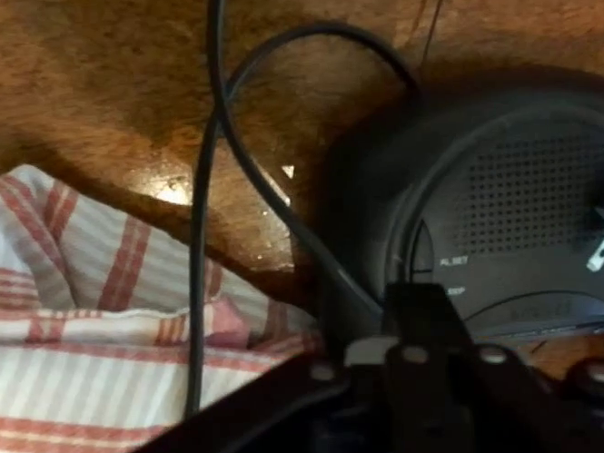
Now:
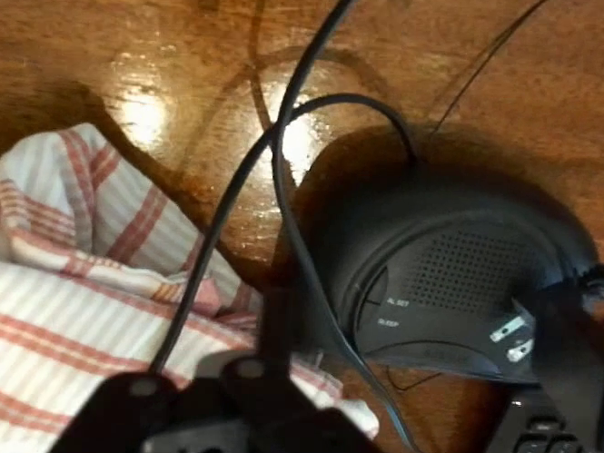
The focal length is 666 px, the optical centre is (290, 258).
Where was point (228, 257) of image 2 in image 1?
[245, 275]
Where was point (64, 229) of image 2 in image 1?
[21, 289]
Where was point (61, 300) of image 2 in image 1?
[35, 376]
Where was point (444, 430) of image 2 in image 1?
hidden
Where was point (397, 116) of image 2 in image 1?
[373, 37]
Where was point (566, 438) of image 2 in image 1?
out of view
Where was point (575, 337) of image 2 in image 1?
on the gripper
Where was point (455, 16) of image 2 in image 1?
out of view
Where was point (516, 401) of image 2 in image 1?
out of view
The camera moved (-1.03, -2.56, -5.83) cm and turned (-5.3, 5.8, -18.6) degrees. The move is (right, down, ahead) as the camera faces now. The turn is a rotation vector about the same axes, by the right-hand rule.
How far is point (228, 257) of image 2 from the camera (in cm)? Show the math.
Same point in image 1: (245, 275)
Lens distortion: small
Corrected for the turn = (245, 275) rotated by (5.3, -5.8, 18.6) degrees = (184, 188)
Disparity in y = 188 - 257 = -69 px
Pixels from centre = 188 - 258 = -70 px
Depth = (focal length * move down - pixels from centre * move ahead) / disparity = (666 * (-2.56) - (-70) * (-5.83)) / (-69) = (-1704.96 - 408.1) / (-69) = -2113.06 / (-69) = 30.6 cm
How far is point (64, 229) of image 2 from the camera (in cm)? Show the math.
Same point in image 1: (21, 289)
Lens distortion: small
Corrected for the turn = (21, 289) rotated by (5.3, -5.8, 18.6) degrees = (-47, 125)
Disparity in x = -47 - 64 = -111 px
Pixels from centre = -47 - 290 = -337 px
Depth = (focal length * move right - pixels from centre * move ahead) / disparity = (666 * (-1.03) - (-337) * (-5.83)) / (-111) = (-685.98 - 1964.71) / (-111) = -2650.69 / (-111) = 23.9 cm
